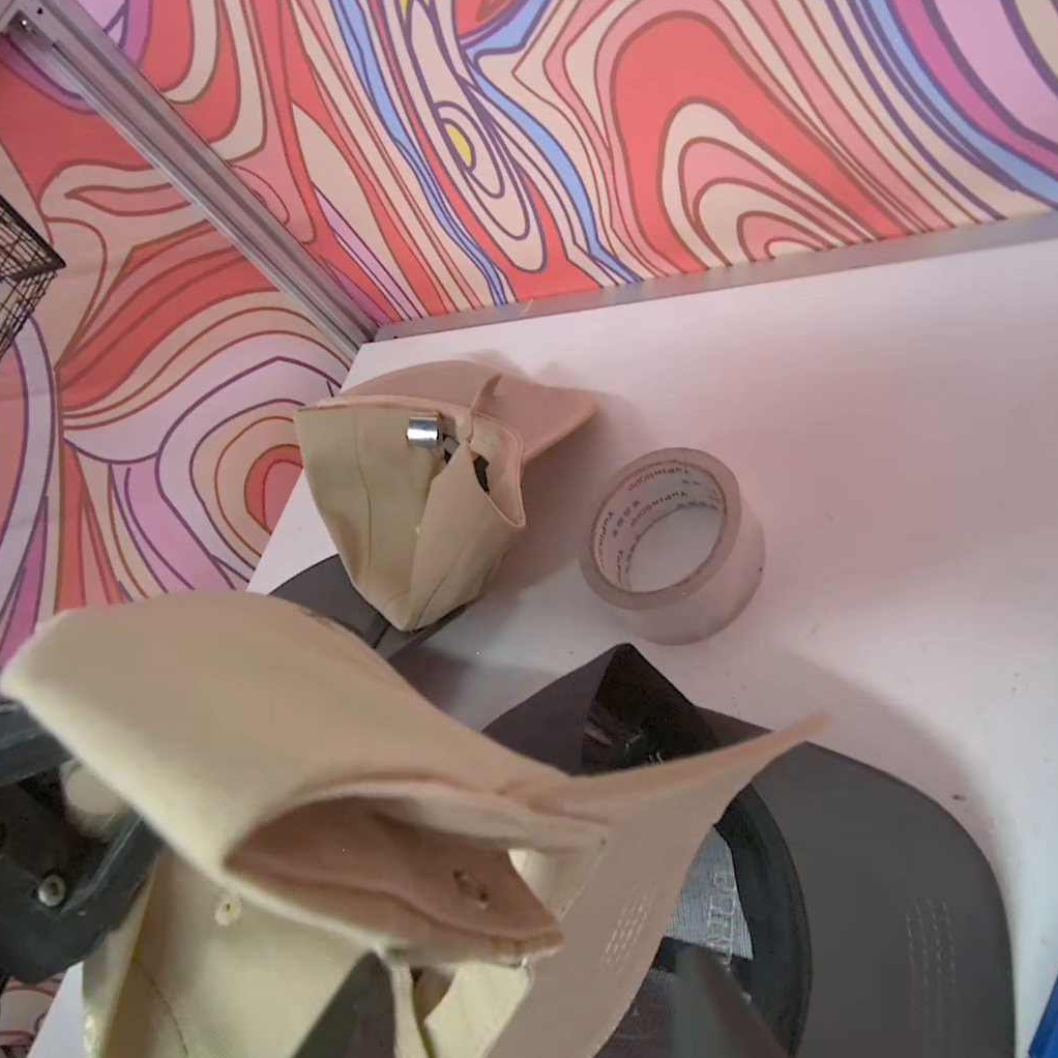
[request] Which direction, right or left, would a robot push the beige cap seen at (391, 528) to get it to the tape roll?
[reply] Right.
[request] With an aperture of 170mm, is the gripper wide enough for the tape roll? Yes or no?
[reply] Yes.
